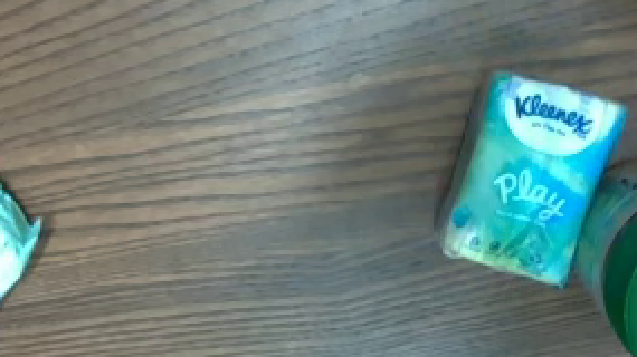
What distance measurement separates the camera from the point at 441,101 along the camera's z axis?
0.30 meters

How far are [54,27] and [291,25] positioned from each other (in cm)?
10.8

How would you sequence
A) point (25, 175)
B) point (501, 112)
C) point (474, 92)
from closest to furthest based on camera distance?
point (501, 112)
point (474, 92)
point (25, 175)

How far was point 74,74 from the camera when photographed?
319 mm

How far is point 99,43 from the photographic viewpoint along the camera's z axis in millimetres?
315

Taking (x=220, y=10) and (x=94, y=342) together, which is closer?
(x=220, y=10)

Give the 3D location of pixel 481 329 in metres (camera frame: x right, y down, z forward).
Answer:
(0.069, 0.064, 0.319)

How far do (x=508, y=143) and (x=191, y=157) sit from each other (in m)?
0.14

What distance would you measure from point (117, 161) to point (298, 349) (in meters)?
0.12

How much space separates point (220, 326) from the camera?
334 millimetres

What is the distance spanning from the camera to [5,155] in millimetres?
331

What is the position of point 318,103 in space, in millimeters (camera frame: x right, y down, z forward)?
(0, -32, 308)

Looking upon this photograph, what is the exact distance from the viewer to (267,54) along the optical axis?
1.007ft

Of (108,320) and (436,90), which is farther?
(108,320)

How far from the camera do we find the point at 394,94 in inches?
11.95

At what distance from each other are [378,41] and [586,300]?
0.14 m

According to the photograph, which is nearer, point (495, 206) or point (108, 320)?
point (495, 206)

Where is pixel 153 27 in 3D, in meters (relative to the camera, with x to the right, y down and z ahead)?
(-0.073, -0.066, 0.311)

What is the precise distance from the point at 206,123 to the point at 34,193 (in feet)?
0.30

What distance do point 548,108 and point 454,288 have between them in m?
0.09

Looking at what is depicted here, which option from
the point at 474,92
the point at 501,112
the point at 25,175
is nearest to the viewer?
the point at 501,112

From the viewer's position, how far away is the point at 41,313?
34.5 centimetres

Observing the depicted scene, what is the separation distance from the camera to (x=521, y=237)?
280 millimetres
